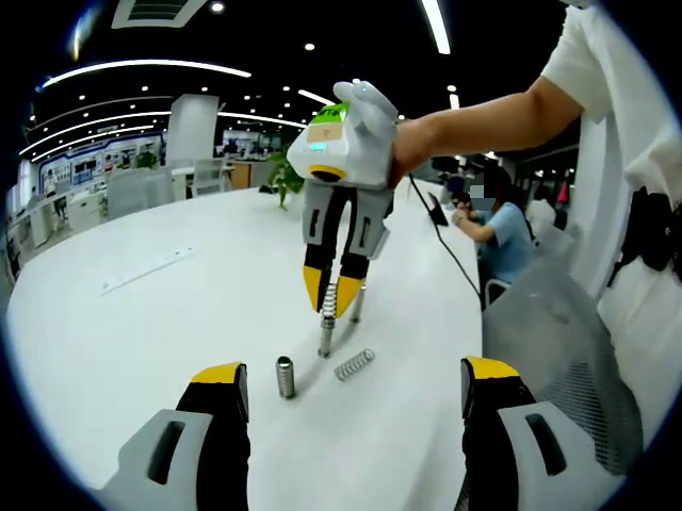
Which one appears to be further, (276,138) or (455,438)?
(276,138)

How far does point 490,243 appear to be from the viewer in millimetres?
873

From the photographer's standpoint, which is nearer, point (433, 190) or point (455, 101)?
point (433, 190)

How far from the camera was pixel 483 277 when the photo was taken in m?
1.06

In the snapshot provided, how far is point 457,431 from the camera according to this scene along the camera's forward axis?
6.59 inches

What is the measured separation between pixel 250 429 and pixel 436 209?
43.57 inches

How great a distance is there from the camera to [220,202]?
2.743 feet

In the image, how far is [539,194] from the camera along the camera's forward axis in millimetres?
1860

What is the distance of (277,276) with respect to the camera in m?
0.40

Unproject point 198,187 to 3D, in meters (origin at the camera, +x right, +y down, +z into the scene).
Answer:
(-1.951, -0.929, 2.329)

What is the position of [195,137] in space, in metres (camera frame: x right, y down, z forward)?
(-3.721, -2.941, 3.897)

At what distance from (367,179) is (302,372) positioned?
8.23 inches

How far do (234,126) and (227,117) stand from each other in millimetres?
351

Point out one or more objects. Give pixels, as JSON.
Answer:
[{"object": "bare pin", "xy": [358, 302]}]

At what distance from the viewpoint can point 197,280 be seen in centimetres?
34.0

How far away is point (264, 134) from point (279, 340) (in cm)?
673.3

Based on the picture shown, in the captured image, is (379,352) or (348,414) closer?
(348,414)

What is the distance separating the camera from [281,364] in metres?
0.17
